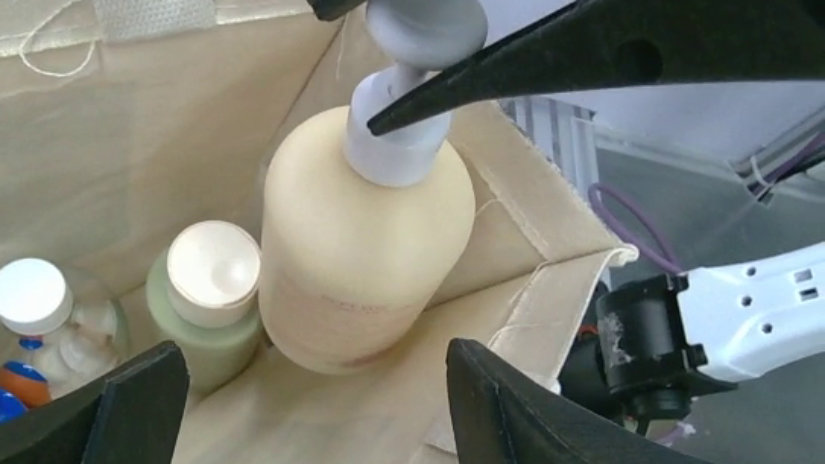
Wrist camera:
**Does the white cap at <43, 323> have a width larger than 50 millimeters?**
no

**How far would I have to move to get from the white cap at <43, 323> to the beige pump bottle at <362, 248> in a straight line?**
approximately 154 millimeters

**Of the beige pump bottle and the white cap at <43, 323>, which one is farther from the camera?**
the white cap

**Give the 3D distance separating the cream cap at <210, 292> and the large beige canvas bag at <35, 134>.**
approximately 104 millimeters

